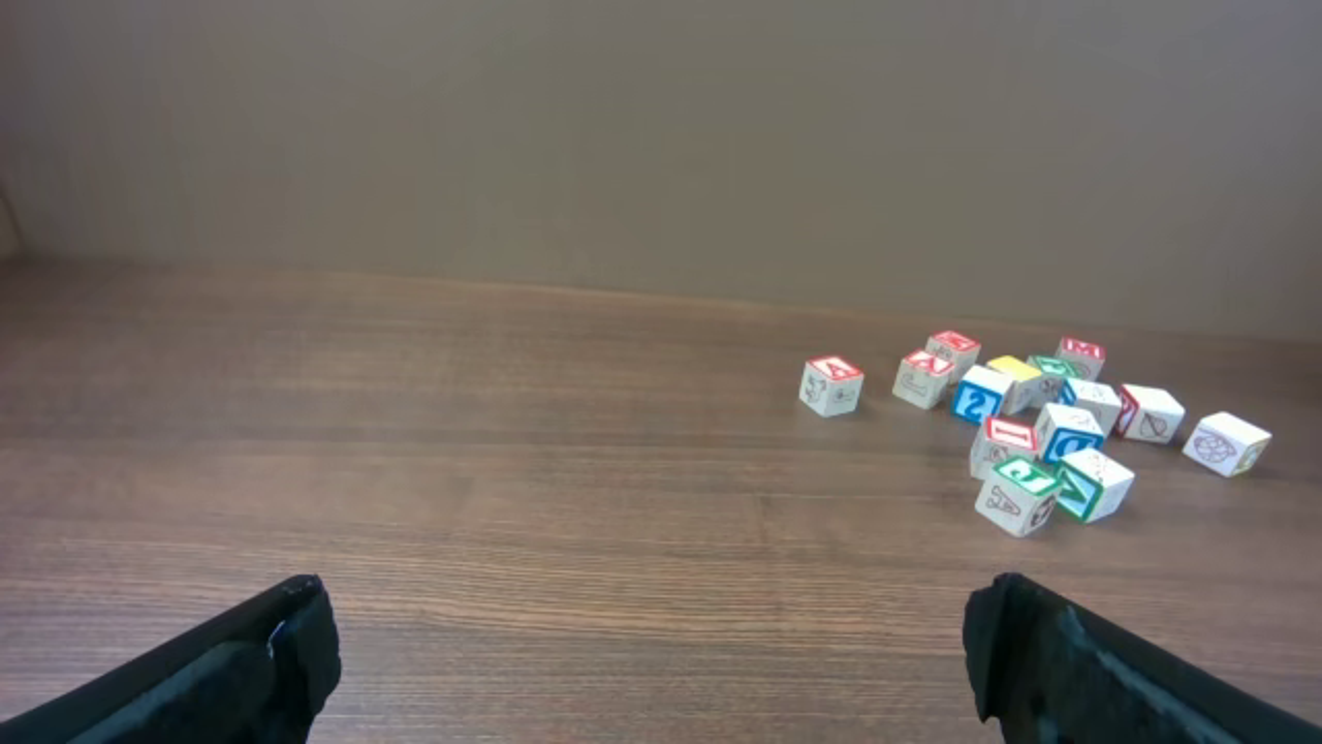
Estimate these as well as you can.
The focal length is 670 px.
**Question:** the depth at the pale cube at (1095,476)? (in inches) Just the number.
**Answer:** 15.0

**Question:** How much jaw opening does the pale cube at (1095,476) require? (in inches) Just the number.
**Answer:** 1.5

